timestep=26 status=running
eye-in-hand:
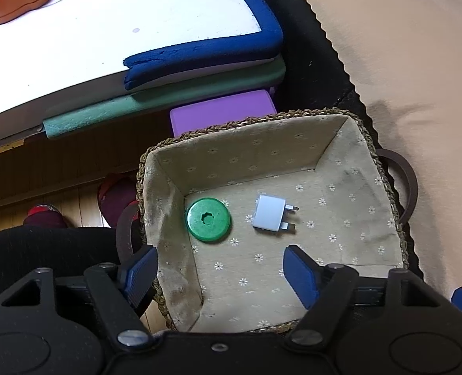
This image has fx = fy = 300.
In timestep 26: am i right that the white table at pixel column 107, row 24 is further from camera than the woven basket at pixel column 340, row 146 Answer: Yes
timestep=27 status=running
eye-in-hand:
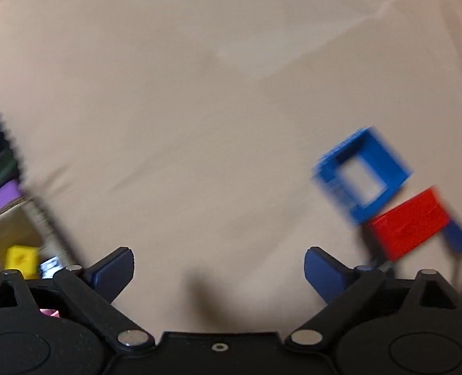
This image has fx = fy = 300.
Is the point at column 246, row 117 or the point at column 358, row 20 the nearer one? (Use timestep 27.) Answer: The point at column 246, row 117 is closest.
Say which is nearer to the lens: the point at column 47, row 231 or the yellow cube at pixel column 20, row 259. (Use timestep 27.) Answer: The point at column 47, row 231 is nearer the lens.
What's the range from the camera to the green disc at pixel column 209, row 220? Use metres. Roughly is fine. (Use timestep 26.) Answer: The camera is 0.32 meters from the green disc at pixel column 209, row 220.
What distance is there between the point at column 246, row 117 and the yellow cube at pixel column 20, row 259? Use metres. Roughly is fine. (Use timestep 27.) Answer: Roughly 0.31 meters in a straight line.
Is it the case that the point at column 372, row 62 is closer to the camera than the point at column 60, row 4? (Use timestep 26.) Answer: Yes
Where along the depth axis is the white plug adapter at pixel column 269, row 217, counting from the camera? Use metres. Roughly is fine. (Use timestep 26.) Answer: Estimated at 0.31 meters.
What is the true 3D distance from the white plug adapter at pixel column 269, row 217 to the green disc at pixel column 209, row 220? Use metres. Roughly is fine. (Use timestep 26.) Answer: Somewhere around 0.07 meters.
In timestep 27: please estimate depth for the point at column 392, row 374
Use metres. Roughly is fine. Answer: I'd say 0.04 meters.
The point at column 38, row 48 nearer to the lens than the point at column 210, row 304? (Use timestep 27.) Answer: No
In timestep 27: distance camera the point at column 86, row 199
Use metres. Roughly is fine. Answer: The camera is 0.23 meters from the point at column 86, row 199.
